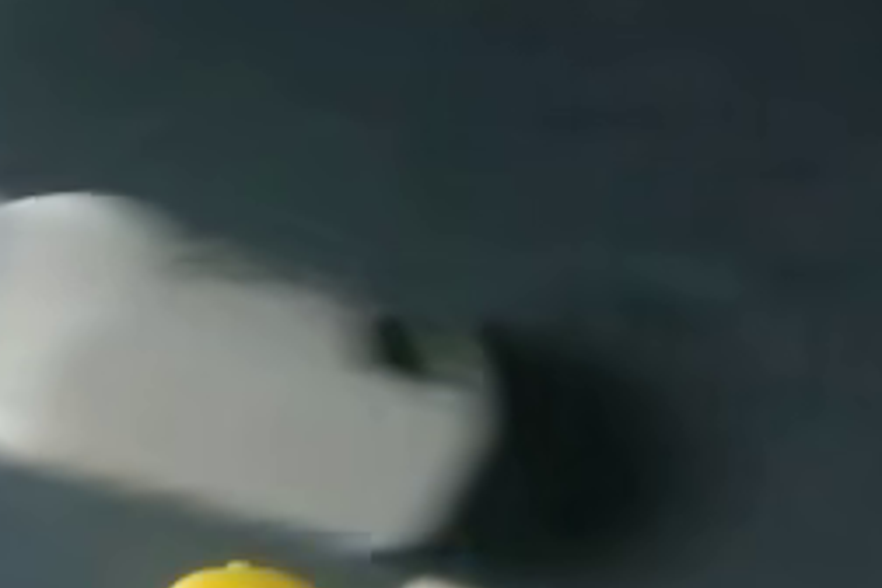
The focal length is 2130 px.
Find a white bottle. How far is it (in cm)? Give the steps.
Pixel: (68, 337)
Edges: (111, 480), (174, 225)
Span in the image = sqrt((174 - 111)^2 + (480 - 225)^2) = 263 px
True span: about 5.3 cm
Distance from the camera = focal length * true span / span in the image = 2130 * 5.3 / 263 = 42.9 cm
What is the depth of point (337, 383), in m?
0.45
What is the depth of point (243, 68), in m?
0.62
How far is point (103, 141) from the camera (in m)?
0.67
